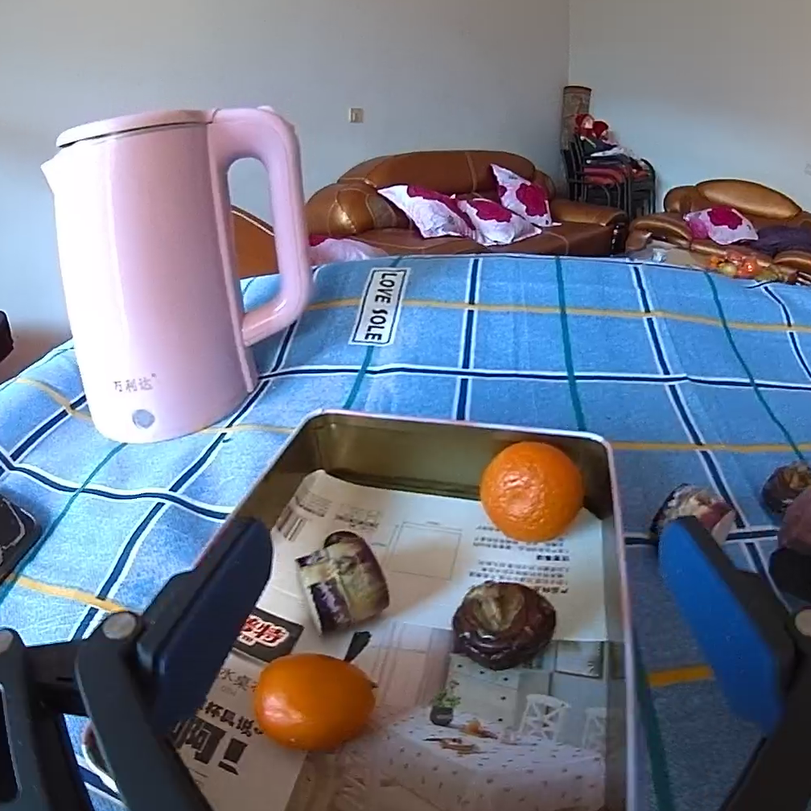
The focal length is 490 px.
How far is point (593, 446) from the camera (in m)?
0.219
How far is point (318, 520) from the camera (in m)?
0.229
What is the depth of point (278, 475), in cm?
20.6
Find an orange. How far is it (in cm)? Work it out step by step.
Pixel: (529, 491)
Edge pixels: (496, 456), (567, 527)
Apparent span = sqrt((567 - 496)^2 + (527 - 456)^2) = 100 px
Actual span ≈ 4.4 cm
Depth = focal length * actual span / apparent span = 490 * 4.4 / 100 = 21.6 cm
